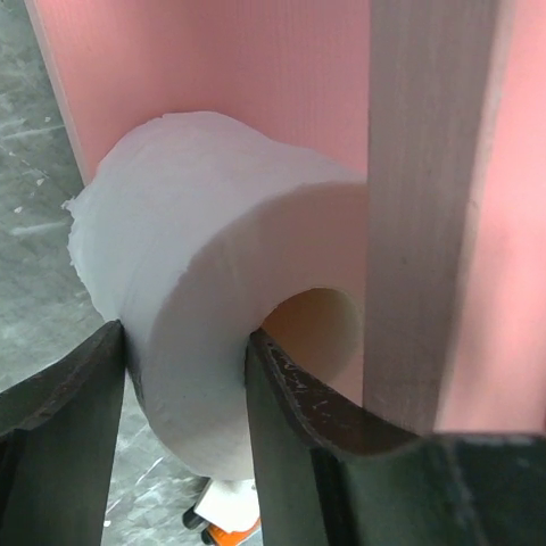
Looking down the gripper's axis, the fingertips are behind the plain white roll by 0.7 cm.
The lateral move that lines the hand up with the plain white roll is 0.9 cm to the right.
